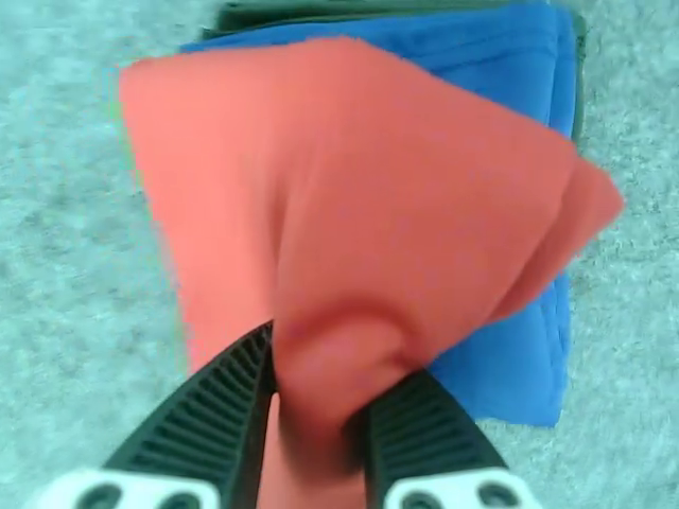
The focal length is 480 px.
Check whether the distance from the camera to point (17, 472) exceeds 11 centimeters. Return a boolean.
true

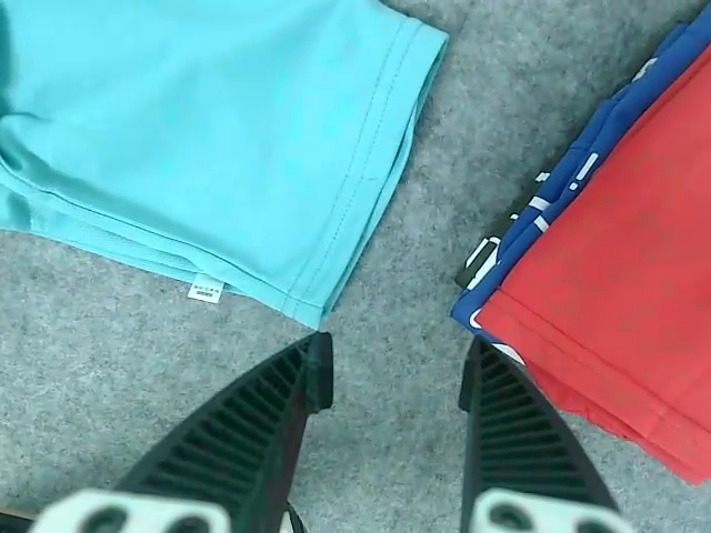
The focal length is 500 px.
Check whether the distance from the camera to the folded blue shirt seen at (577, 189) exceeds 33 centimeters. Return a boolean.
false

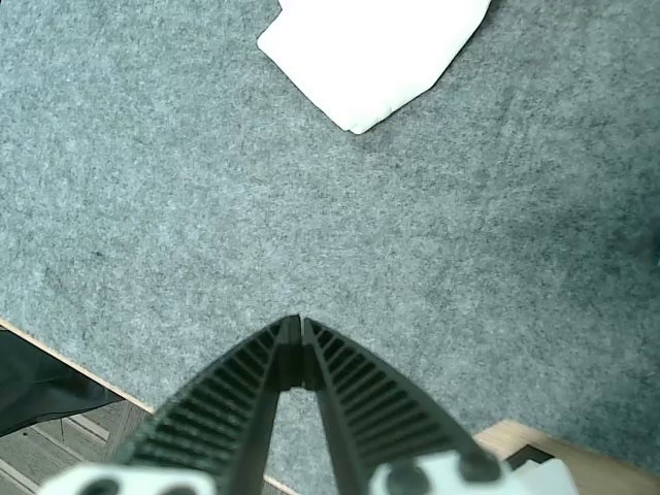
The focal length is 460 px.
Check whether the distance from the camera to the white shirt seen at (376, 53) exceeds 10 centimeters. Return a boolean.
true

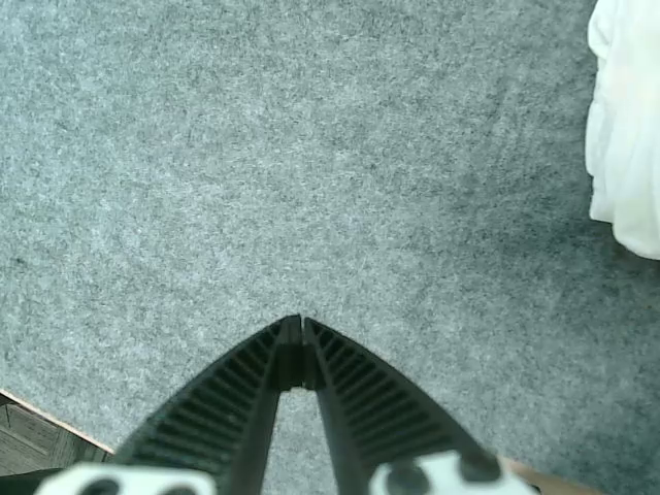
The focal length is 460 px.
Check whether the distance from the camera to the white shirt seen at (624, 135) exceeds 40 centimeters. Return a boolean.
false

